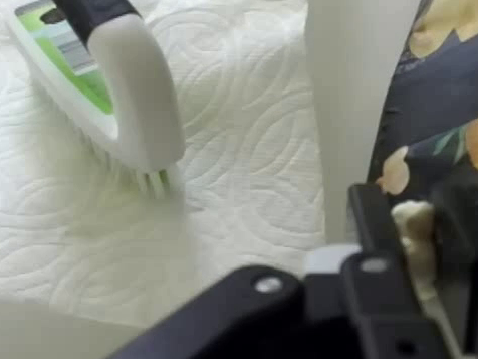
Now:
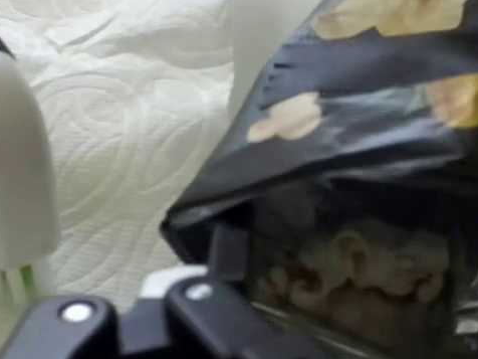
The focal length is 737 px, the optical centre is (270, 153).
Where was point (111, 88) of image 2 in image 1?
[210, 22]
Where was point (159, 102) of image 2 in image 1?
[249, 32]
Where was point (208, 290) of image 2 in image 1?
on the gripper
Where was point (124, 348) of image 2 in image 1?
on the gripper
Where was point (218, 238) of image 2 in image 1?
on the gripper
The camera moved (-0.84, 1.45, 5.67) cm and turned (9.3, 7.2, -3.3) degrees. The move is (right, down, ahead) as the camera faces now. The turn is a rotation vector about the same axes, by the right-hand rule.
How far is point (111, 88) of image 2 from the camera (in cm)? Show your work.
In image 1: (210, 22)
Lens distortion: small
Without the rotation = (210, 22) rotated by (-9.3, -7.2, 3.3) degrees = (121, 136)
Shift in y = 136 - 88 = 48 px
Pixels from centre = 136 - 153 = -17 px
Depth = (focal length · move down - pixels from centre · move ahead) / shift = (737 · 1.45 - (-17) · 5.67) / 48 = (1068.65 - (-96.39)) / 48 = 1165.04 / 48 = 24.3 cm
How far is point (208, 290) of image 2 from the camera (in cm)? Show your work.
In image 1: it moves with the camera, so can't triangulate
Depth ≈ 11.9 cm
